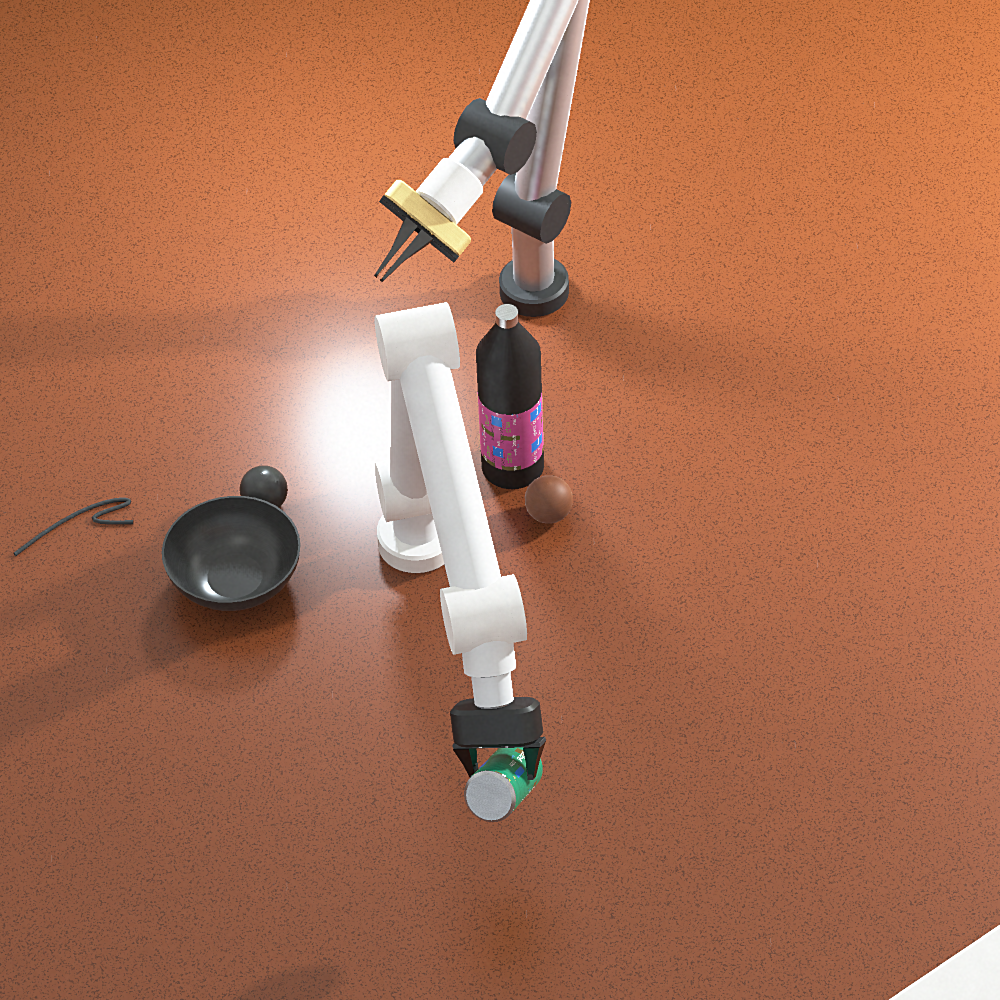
How much distance lies between the can seen at (x=500, y=785) and the bowl seen at (x=231, y=552), point to point in cm? Tell me briefly.
Close to 71 centimeters.
Tell me if the bottle seen at (x=510, y=402) is beyond 800 centimeters from the camera. True or false?
false
Checking: how far is the bowl seen at (x=231, y=552) from my camera right now in cm? Tell me briefly.
463 centimeters from the camera.
Checking: how far is the ball seen at (x=548, y=499) from my camera right now in cm? Tell me briefly.
Close to 460 centimeters.
Is pixel (x=515, y=244) at a shallower depth than the can seen at (x=500, y=785)? True or false?
false
